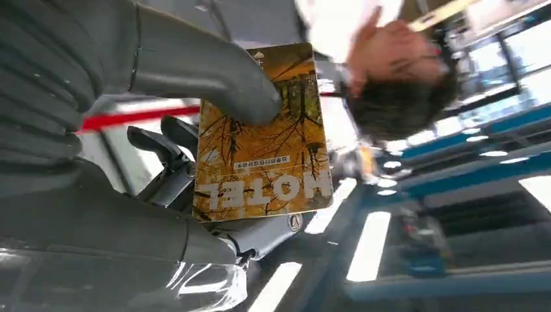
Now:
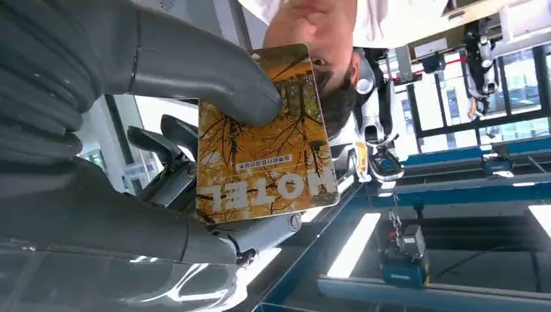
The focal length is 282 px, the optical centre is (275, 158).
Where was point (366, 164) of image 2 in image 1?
[371, 167]
